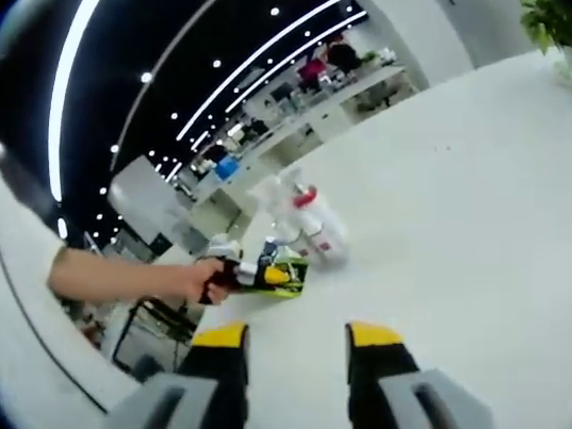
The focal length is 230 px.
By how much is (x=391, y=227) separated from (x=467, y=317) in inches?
8.17

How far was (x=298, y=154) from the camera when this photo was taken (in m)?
3.705

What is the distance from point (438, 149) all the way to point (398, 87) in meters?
3.083

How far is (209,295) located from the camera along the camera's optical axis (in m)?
0.389

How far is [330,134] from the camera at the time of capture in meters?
2.211

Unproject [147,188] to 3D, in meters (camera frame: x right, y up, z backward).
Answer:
(-2.930, 0.571, -4.051)

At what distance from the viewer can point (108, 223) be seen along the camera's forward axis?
12.911ft

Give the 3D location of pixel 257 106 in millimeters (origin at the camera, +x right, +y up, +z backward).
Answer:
(-777, 2828, -5354)

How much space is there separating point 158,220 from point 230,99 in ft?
11.342

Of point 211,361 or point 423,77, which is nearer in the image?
point 211,361

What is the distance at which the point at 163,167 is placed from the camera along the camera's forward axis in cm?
466.8

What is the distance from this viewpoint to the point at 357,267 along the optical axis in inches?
13.07

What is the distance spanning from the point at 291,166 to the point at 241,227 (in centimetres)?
247.6

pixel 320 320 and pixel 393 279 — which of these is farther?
pixel 320 320

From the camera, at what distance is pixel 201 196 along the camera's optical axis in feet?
11.439

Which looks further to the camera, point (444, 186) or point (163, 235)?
point (163, 235)

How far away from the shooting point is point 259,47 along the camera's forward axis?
382.4cm

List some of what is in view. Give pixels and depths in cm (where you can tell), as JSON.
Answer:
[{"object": "office", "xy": [317, 80], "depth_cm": 412.7}, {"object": "potted plant", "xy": [552, 16]}, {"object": "bare white table", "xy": [467, 208], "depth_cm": 25.0}, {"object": "green packet", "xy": [296, 275], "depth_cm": 40.8}, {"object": "red cap", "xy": [305, 197], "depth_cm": 34.4}]
